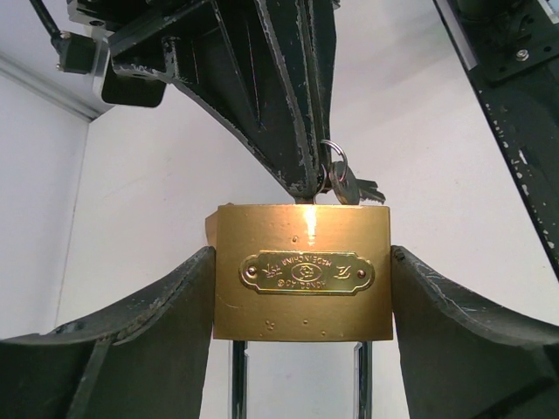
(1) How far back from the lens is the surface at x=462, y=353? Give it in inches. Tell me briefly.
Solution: Along the camera's viewing axis, the surface at x=462, y=353 is 2.9 inches out.
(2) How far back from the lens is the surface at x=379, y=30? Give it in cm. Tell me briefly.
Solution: From where the picture was taken, the surface at x=379, y=30 is about 47.1 centimeters away.
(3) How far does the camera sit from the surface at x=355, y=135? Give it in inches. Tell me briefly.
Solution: The z-distance from the camera to the surface at x=355, y=135 is 17.2 inches.
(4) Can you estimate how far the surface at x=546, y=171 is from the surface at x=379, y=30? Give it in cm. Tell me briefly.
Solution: The distance from the surface at x=379, y=30 to the surface at x=546, y=171 is 27.7 centimeters.
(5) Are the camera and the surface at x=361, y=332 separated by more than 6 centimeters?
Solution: Yep.
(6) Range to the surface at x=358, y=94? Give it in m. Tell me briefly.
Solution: The depth of the surface at x=358, y=94 is 0.454 meters.
